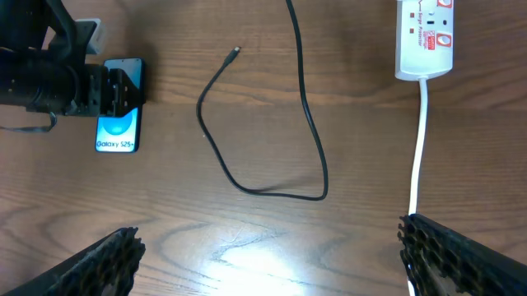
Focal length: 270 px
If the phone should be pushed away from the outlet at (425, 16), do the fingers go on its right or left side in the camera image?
right
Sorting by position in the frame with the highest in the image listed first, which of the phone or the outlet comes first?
the outlet
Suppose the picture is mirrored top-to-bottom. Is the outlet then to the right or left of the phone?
right
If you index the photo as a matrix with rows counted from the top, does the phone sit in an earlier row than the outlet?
no
